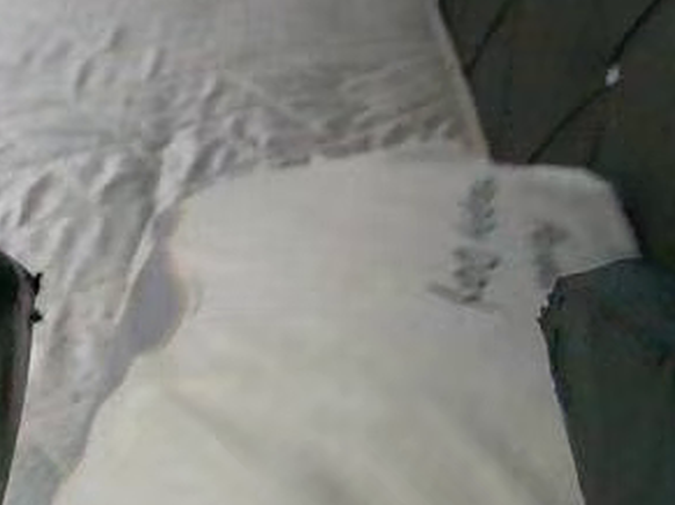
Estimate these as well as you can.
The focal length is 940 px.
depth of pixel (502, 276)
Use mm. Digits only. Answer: 481
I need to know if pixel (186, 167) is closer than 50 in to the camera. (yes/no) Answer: Yes
